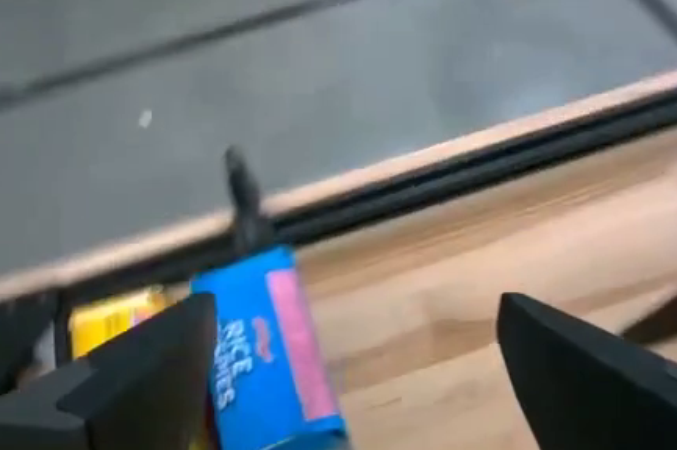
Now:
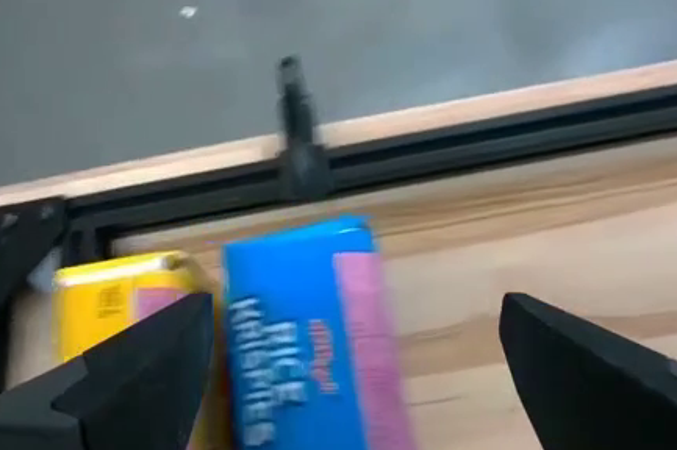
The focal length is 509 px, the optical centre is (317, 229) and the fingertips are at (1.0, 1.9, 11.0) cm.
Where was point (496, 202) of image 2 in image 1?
[411, 239]
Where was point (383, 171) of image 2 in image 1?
[319, 226]
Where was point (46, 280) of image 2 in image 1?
[44, 351]
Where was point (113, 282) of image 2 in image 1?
[114, 313]
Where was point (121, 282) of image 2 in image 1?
[120, 312]
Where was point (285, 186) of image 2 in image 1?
[239, 248]
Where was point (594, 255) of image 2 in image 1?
[493, 270]
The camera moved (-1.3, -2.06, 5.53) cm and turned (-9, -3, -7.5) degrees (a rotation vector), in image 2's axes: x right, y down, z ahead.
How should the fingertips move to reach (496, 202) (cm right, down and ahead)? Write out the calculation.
Match in image 1: (411, 239)
Lens distortion: small
Corrected for the turn = (411, 239) rotated by (9, 3, 7.5) degrees = (443, 173)
Shift in x = 443 − 496 = -53 px
Pixels from centre = 443 − 317 = 126 px
Depth = (focal length × move right − pixels from centre × move ahead) / shift = (509 × (-1.3) − 126 × 5.53) / (-53) = (-661.7 − 696.78) / (-53) = -1358.48 / (-53) = 25.6 cm
Right of the camera = (x − centre x) × depth / focal length = (496 − 317) × 25.6 / 509 = 9.0 cm
Down from the camera = (y − centre y) × depth / focal length = (202 − 229) × 25.6 / 509 = -1.4 cm
Offset = (right, down, depth) − fingertips = (9.0, -1.4, 25.6) − (1.0, 1.9, 11.0) = (8.0, -3.3, 14.6) cm
Between the fingers? no
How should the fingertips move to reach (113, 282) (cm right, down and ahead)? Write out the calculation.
Match in image 1: (114, 313)
Lens distortion: small
Corrected for the turn = (114, 313) rotated by (9, 3, 7.5) degrees = (142, 207)
Shift in y = 207 − 282 = -75 px
Pixels from centre = 207 − 229 = -22 px
Depth = (focal length × move down − pixels from centre × move ahead) / shift = (509 × (-2.06) − (-22) × 5.53) / (-75) = (-1048.54 − (-121.66)) / (-75) = -926.88 / (-75) = 12.4 cm
Right of the camera = (x − centre x) × depth / focal length = (113 − 317) × 12.4 / 509 = -5.0 cm
Down from the camera = (y − centre y) × depth / focal length = (282 − 229) × 12.4 / 509 = 1.3 cm
Offset = (right, down, depth) − fingertips = (-5.0, 1.3, 12.4) − (1.0, 1.9, 11.0) = (-6.0, -0.6, 1.4) cm
Between the fingers? no
